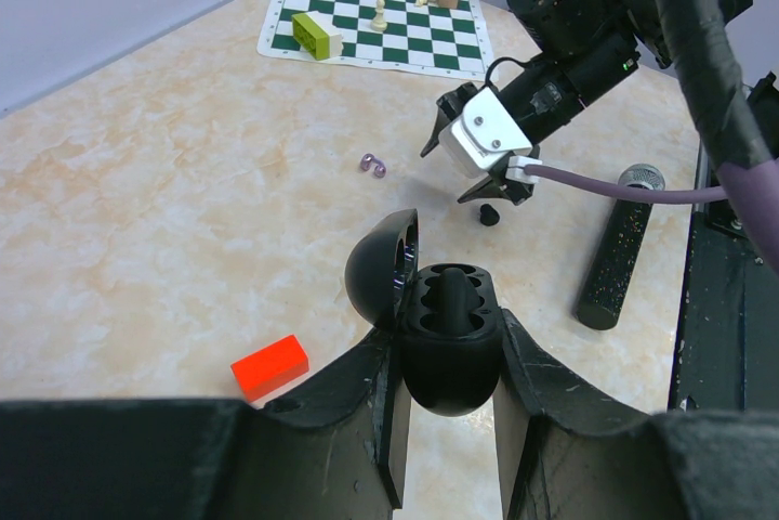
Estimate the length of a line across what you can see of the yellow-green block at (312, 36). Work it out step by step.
Real span ≈ 4.8 cm
Opposite edges: (301, 45), (330, 24)
Span in the image = √((330 - 301)² + (45 - 24)²) = 36 px
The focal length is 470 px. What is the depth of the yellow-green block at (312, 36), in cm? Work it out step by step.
Distance from the camera = focal length × real span / span in the image = 470 × 4.8 / 36 = 62.7 cm
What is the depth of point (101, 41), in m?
0.561
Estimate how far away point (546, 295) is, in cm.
46.3
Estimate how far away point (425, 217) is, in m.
0.494
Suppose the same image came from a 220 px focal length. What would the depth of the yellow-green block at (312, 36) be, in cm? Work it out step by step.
Distance from the camera = focal length × real span / span in the image = 220 × 4.8 / 36 = 29.3 cm
